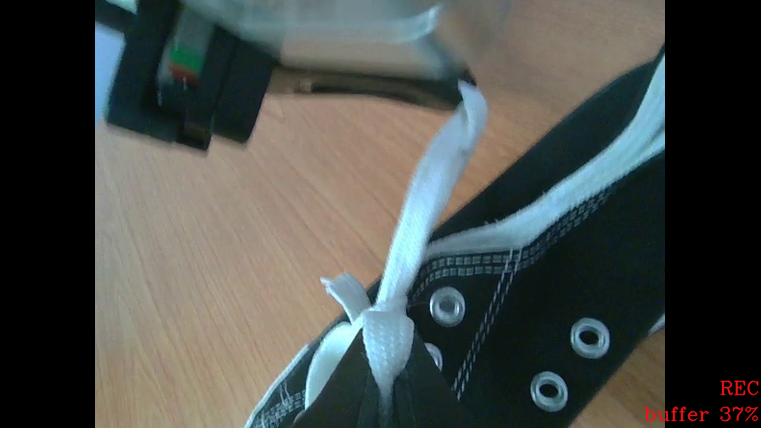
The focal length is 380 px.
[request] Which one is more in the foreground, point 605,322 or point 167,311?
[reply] Point 605,322.
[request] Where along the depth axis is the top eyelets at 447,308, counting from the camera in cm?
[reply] 10.9 cm.
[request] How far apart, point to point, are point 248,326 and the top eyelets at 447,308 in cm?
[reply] 14.6 cm.
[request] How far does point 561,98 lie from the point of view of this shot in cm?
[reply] 15.4 cm.
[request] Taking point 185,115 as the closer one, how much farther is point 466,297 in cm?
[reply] 3.1 cm.
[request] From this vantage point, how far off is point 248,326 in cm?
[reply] 21.5 cm.
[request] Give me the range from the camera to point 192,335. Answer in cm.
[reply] 24.0 cm.
